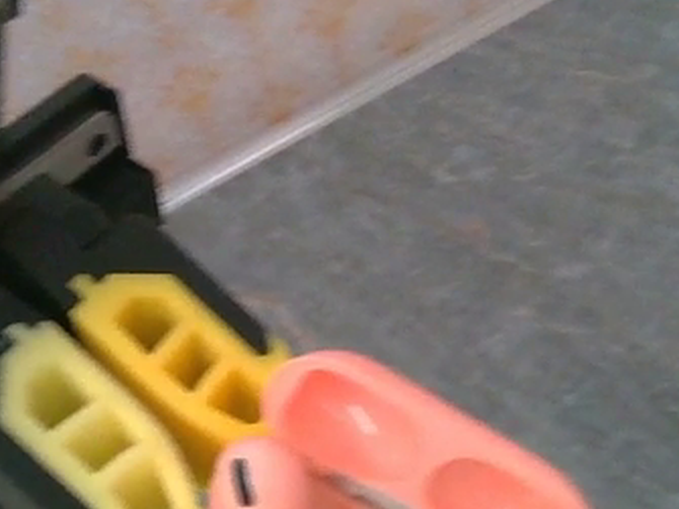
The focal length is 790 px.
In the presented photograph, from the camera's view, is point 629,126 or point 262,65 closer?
point 629,126

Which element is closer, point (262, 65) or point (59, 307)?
point (59, 307)

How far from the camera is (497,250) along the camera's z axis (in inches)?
22.44

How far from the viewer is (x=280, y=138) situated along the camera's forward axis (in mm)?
697

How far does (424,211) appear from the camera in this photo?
606mm

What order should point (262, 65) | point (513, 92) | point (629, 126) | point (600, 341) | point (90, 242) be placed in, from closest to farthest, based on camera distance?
point (90, 242), point (600, 341), point (629, 126), point (513, 92), point (262, 65)

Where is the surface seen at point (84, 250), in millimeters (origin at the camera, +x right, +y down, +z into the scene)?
(-51, -1, 156)

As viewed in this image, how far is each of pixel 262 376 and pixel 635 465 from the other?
368 mm

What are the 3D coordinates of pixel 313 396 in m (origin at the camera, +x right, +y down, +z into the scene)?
(-0.005, 0.026, 0.143)

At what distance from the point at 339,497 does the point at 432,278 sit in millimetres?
435

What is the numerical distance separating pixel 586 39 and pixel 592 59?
0.087 ft

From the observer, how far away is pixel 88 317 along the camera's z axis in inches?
5.85

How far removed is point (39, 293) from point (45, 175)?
0.102 ft

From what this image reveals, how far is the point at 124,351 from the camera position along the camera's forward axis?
14.7cm

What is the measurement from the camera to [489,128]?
0.65 metres

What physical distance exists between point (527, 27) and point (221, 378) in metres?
0.62

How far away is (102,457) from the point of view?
0.14m

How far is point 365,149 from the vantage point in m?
0.66

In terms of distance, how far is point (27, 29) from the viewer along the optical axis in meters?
0.60

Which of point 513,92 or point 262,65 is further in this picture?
point 262,65

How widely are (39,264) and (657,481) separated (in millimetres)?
400

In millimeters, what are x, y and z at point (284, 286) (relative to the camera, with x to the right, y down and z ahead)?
(-41, 25, 591)

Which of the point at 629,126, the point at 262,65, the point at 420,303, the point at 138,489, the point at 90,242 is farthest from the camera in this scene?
the point at 262,65
